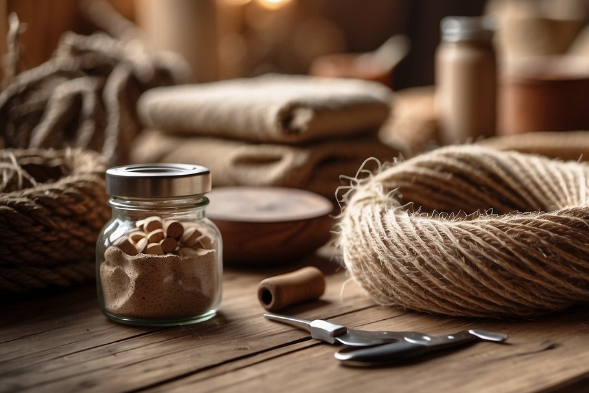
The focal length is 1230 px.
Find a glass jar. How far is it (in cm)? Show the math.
Location: (158, 247)
Opposite edges: (157, 164), (160, 324)
Size in the image = sqrt((160 - 157)**2 + (324 - 164)**2) = 160 px
True size ~ 9.9 cm
Distance from the camera = focal length * true size / size in the image = 1230 * 9.9 / 160 = 76.1 cm
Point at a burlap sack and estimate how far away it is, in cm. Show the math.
Location: (265, 159)
Opposite edges: (131, 152), (390, 159)
Size in the image = sqrt((390 - 131)**2 + (159 - 152)**2) = 259 px
True size ~ 21.0 cm
Distance from the camera = focal length * true size / size in the image = 1230 * 21.0 / 259 = 99.7 cm
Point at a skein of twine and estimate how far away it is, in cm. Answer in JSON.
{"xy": [491, 233], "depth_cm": 74.2}
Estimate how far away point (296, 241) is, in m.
0.873
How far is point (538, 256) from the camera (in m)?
0.738
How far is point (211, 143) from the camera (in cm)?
103.0
